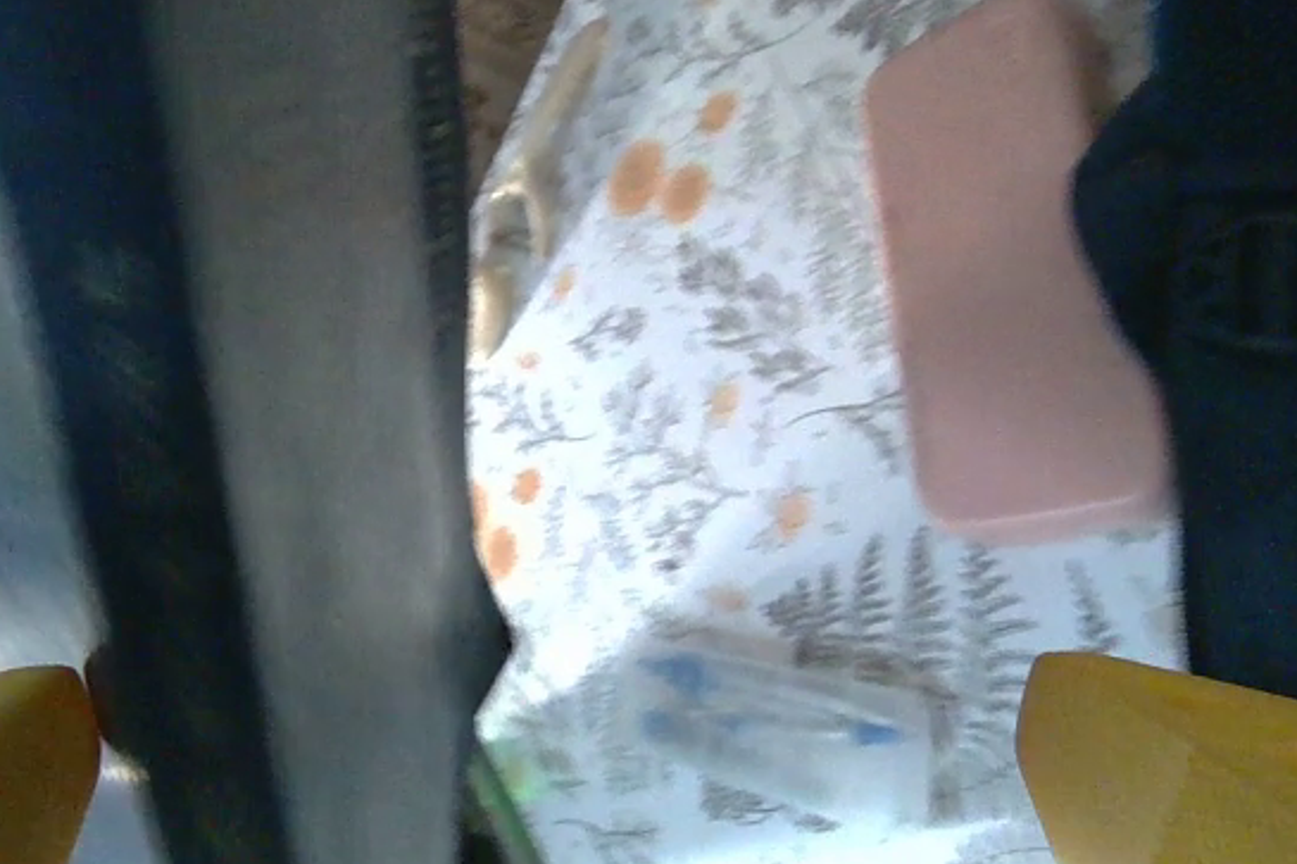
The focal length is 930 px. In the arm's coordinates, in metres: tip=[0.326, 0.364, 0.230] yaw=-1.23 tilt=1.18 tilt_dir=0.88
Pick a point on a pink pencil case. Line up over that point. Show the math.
Pink pencil case: at (1005, 258)
Spot straight below the gripper: (1284, 759)
Error right in the picture ≈ -0.015 m
Error up in the picture ≈ 0.131 m
Picture right, in the arm's axes = (cos(yaw), sin(yaw)) = (cos(-1.23), sin(-1.23)) = (0.334, -0.942)
Picture up, in the arm's axes = (-sin(yaw), cos(yaw)) = (0.942, 0.334)
Move = error right × picture right + error up × picture up = -0.015 × (0.334, -0.942) + 0.131 × (0.942, 0.334) = (0.118, 0.058) m
Target = tip + move = (0.326, 0.364) + (0.118, 0.058) = (0.444, 0.422) m
Length of the move = √(0.118² + 0.058²) = 0.131 m
Lined up before the move (within 0.02 m)? 0.131 ≥ 0.02, so no
